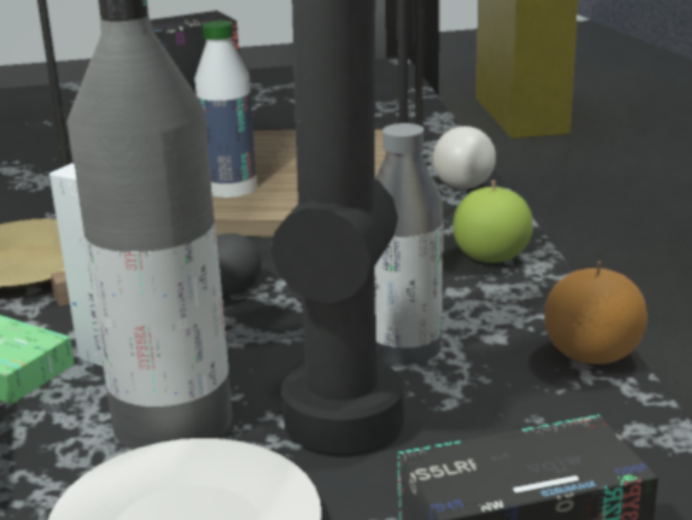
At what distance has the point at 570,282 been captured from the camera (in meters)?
0.833

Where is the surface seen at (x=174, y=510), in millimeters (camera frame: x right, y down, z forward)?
(-110, 160, 687)

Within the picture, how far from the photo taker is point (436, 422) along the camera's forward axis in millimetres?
780

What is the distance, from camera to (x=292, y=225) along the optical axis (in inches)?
27.04

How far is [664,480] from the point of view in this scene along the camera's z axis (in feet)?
2.336

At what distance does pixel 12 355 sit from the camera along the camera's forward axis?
83.3 centimetres

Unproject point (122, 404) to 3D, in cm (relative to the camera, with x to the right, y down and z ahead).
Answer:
(-15.4, 10.0, 74.4)

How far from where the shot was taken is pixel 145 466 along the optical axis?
2.357 ft

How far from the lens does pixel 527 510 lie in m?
0.581

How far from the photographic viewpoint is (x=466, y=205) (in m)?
1.002

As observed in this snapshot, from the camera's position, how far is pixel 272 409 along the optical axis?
0.801m

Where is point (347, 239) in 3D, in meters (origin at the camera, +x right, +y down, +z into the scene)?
(0.001, -0.013, 0.680)
